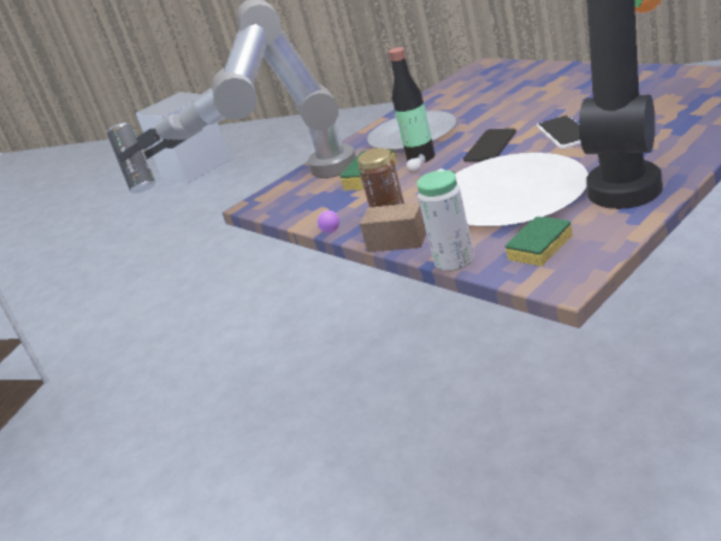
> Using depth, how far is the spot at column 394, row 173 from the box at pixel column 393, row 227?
0.10 metres.
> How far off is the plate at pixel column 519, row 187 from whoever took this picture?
1.39 metres.
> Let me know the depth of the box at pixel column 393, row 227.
1.30 metres.
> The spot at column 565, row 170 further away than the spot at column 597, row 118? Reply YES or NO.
YES.
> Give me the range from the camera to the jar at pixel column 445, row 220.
1.17 metres.
